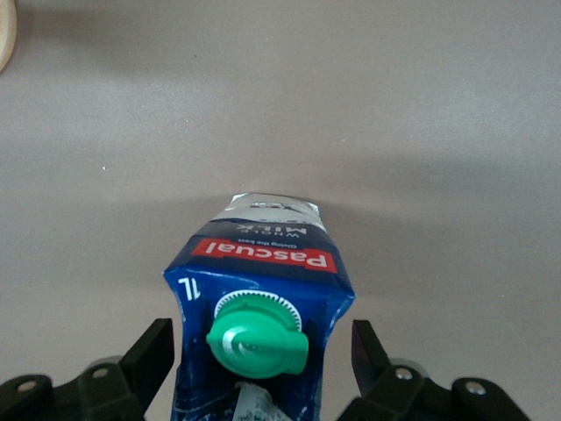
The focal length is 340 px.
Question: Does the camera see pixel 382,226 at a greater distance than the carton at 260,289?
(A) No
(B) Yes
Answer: (B)

